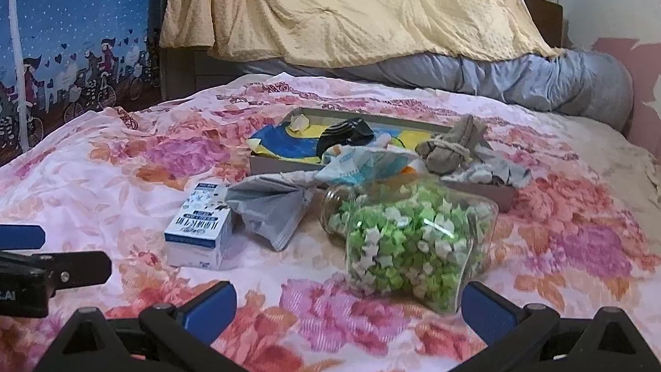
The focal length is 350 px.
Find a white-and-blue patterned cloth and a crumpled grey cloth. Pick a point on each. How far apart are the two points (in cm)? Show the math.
White-and-blue patterned cloth: at (367, 162), depth ≈ 34.6 cm
Crumpled grey cloth: at (272, 211), depth ≈ 33.8 cm
Gap in the image plane ≈ 10.8 cm
Depth gap = 34.6 - 33.8 = 0.8 cm
Distance = sqrt(gap in the image plane^2 + depth gap^2) = sqrt(10.8^2 + 0.8^2) = 10.8 cm
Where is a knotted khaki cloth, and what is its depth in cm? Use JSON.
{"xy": [451, 146], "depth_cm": 40.4}
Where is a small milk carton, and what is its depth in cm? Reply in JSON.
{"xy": [200, 230], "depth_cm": 29.9}
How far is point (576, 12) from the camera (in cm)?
130.8
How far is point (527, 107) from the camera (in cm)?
108.6
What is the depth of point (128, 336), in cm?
7.9
